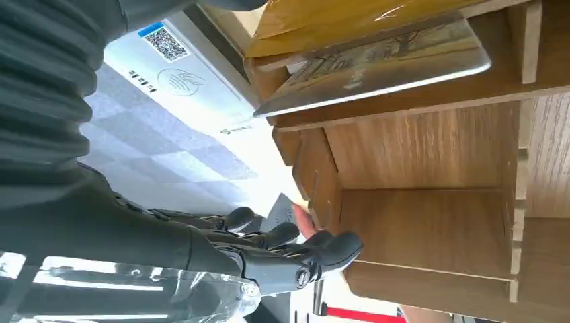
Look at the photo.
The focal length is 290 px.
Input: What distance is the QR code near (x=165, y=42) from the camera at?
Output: It's roughly 17.6 cm from the lens.
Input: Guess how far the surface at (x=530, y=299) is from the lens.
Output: I'd say 15.8 cm.
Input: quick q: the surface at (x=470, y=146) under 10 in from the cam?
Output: Yes
